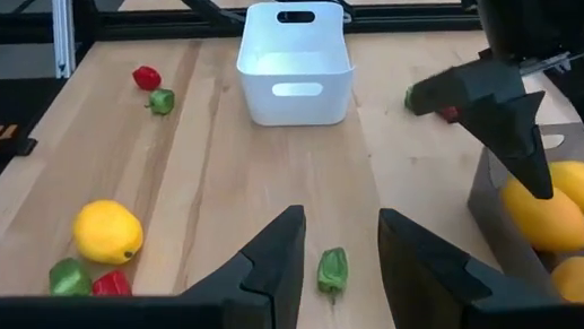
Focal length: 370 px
> To aim the TCP right at the red pepper seen at (111,285), is that up or down in the image?
Down
> Need the vertical delta between the gripper's pointing axis and the yellow fruit seen at (106,227) in end-effector coordinates. Use mm.
108 millimeters down
> Left/right offset of the yellow fruit seen at (106,227) with respect to the end effector? Use mm.
184 millimeters left
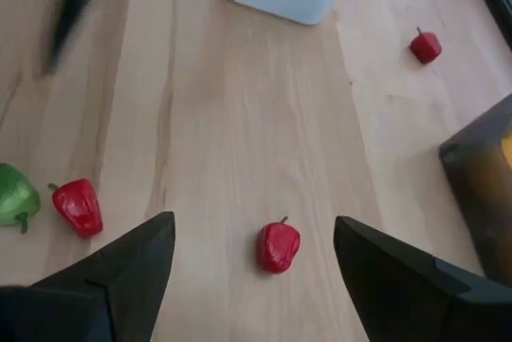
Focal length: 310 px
> Left/right offset of the red pepper seen at (74,198) with respect to the end effector? Use mm.
107 millimeters left
